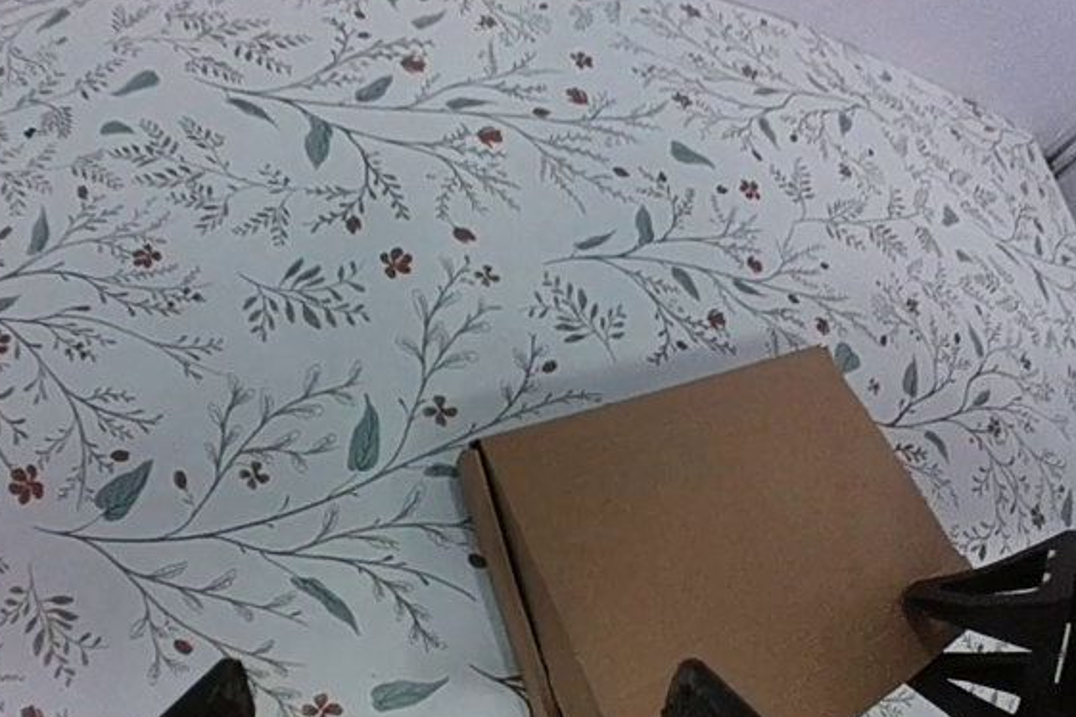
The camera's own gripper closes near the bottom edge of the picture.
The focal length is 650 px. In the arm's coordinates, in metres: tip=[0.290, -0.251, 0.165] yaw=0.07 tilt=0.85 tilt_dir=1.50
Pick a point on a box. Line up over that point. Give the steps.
Box: pixel (729, 518)
Going straight down, the gripper lands at: (390, 656)
Offset right in the picture ≈ 0.127 m
Offset up in the picture ≈ 0.050 m
Picture right, in the arm's axes = (cos(yaw), sin(yaw)) = (cos(0.07), sin(0.07)) = (0.998, 0.070)
Picture up, in the arm's axes = (-sin(yaw), cos(yaw)) = (-0.070, 0.998)
Move = offset right * picture right + offset up * picture up = 0.127 * (0.998, 0.070) + 0.050 * (-0.070, 0.998) = (0.123, 0.059) m
Goal = tip + move = (0.290, -0.251) + (0.123, 0.059) = (0.413, -0.192) m
Distance to move = sqrt(0.123^2 + 0.059^2) = 0.136 m
Already lined up (within 0.02 m)? 0.136 >= 0.02, so no
